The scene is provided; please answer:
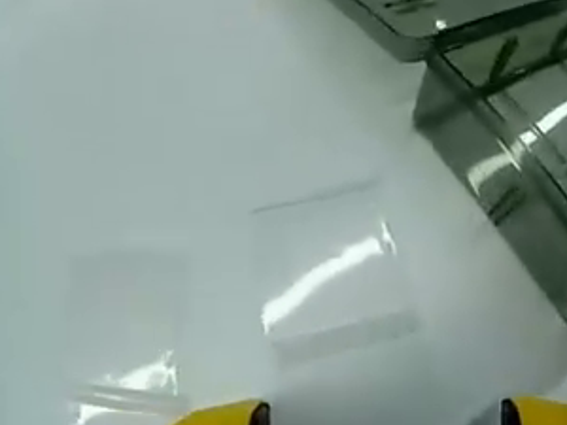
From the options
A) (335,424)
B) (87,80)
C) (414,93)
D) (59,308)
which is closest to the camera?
(335,424)

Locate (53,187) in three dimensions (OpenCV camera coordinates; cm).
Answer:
(-11.3, -1.2, 17.1)

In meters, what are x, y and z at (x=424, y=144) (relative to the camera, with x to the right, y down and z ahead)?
(0.058, -0.029, 0.159)

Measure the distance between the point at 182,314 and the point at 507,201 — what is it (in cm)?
12.6

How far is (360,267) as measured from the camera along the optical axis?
0.142 metres

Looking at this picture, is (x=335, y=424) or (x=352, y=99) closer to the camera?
(x=335, y=424)

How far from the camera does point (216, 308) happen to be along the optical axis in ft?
0.466

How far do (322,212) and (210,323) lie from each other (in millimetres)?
59

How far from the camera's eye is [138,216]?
16.0 centimetres

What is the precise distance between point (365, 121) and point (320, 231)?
0.174 feet

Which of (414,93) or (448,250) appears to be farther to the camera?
(414,93)

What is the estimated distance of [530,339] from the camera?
12.3 centimetres

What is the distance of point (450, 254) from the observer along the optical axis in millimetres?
140

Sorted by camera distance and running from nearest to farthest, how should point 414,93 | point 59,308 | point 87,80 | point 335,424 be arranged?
point 335,424 → point 59,308 → point 414,93 → point 87,80

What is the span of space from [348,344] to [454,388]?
0.041 m

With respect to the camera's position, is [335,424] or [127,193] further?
[127,193]

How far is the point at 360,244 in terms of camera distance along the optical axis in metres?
0.145

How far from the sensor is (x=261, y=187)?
158 mm

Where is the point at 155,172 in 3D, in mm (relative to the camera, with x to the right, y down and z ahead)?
(-56, -17, 166)

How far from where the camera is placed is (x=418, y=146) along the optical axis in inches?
6.24

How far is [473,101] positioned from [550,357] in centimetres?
10.1

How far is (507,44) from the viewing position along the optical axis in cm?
14.7

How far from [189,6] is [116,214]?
5.03 inches
